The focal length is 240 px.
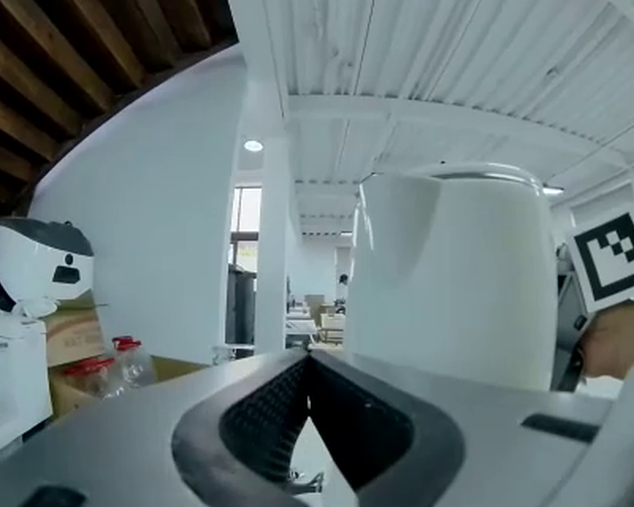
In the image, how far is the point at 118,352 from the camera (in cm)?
93.1

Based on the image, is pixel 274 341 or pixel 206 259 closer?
pixel 206 259

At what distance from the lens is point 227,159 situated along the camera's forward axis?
1.271m

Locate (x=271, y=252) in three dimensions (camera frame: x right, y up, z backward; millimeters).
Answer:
(-413, 4, -2164)

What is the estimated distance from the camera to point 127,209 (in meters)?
1.201

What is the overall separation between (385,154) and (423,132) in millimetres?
654

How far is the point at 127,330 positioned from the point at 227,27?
211.2 centimetres

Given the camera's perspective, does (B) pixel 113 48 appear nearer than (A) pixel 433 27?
Yes

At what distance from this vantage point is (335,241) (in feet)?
20.705

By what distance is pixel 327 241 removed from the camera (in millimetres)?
6306

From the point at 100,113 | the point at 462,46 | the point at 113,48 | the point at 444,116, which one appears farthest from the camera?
the point at 444,116

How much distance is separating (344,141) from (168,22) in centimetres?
232.6

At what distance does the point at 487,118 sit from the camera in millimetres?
2098

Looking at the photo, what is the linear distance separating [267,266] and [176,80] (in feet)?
5.714

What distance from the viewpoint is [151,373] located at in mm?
1057

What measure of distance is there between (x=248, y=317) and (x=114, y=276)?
1268mm

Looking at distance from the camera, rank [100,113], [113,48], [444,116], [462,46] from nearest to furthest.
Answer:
[113,48] < [100,113] < [462,46] < [444,116]

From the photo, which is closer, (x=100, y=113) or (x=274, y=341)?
(x=100, y=113)

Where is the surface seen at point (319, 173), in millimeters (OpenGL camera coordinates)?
(45, 1315, -3778)

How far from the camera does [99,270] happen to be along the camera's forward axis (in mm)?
1145

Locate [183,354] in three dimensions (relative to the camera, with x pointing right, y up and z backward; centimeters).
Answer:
(-69.6, -54.7, -112.7)

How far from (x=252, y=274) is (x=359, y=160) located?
227.7 centimetres

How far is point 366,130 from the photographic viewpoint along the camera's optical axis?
8.653ft
